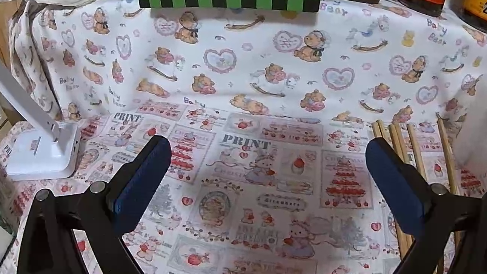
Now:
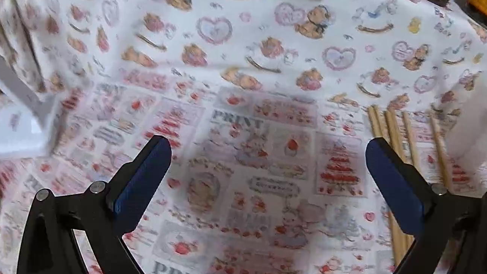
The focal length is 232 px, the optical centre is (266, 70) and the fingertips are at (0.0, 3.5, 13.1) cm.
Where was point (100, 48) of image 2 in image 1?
[116, 79]
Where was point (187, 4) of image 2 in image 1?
[194, 37]
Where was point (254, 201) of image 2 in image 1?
[263, 216]
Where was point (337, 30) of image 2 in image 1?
[334, 51]
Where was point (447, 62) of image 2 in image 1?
[446, 71]
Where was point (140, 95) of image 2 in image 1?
[154, 123]
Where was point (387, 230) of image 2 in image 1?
[393, 239]
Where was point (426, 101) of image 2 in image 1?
[430, 111]
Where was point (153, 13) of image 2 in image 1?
[163, 47]
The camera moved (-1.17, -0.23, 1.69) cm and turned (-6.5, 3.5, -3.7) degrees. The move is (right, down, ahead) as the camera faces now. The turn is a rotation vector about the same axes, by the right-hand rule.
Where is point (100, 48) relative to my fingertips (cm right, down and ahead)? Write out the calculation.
In image 1: (116, 79)
Lens distortion: too large to triangulate
Depth by eye ≈ 24.3 cm
Right of the camera ≈ -21.4 cm
Down from the camera ≈ -2.9 cm
From the fingertips = (right, down, depth) - fingertips = (-21.4, -2.9, 24.3) - (0.0, 3.5, 13.1) = (-21.4, -6.4, 11.2) cm
Between the fingers? no
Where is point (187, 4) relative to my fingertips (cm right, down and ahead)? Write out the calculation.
In image 1: (194, 37)
Lens distortion: small
With the camera's turn undone = (194, 37) rotated by (6.5, -3.5, 3.7) degrees = (179, 3)
Disparity in x = 179 - 187 = -8 px, too small to triangulate
Depth by eye ≈ 21.1 cm
Right of the camera ≈ -7.7 cm
Down from the camera ≈ -6.5 cm
From the fingertips = (right, down, depth) - fingertips = (-7.7, -6.5, 21.1) - (0.0, 3.5, 13.1) = (-7.7, -10.0, 8.0) cm
Between the fingers? no
